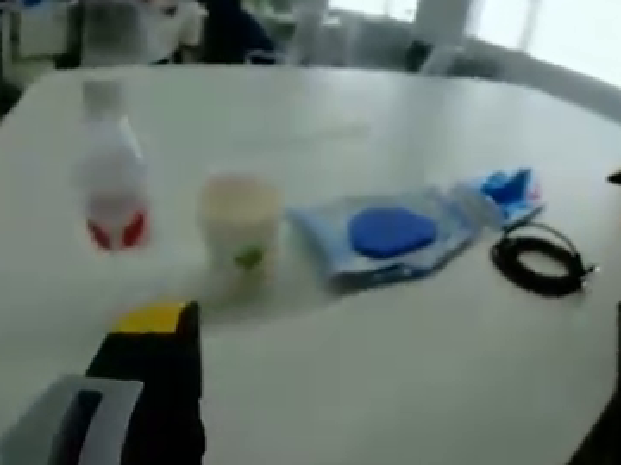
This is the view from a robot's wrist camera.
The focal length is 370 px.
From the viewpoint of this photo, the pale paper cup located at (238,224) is 26.3 centimeters away.
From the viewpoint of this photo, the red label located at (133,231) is 23.9 centimeters away.
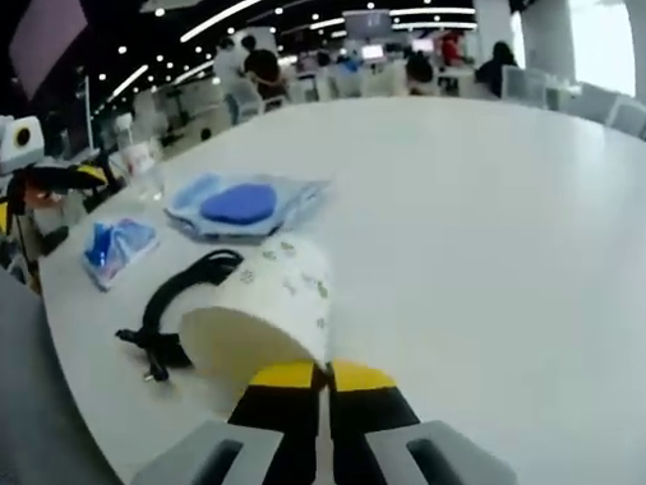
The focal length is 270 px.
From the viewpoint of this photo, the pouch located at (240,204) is 31.1 centimeters away.
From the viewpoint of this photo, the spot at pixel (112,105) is 359.1 centimeters away.
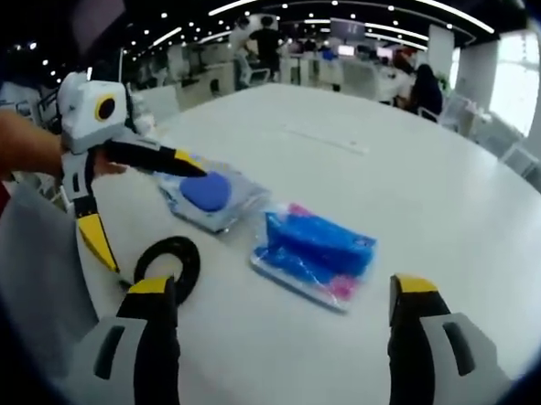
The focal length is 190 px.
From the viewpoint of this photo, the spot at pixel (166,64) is 364.6 centimeters away.
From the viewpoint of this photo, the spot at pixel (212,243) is 25.4 centimeters away.
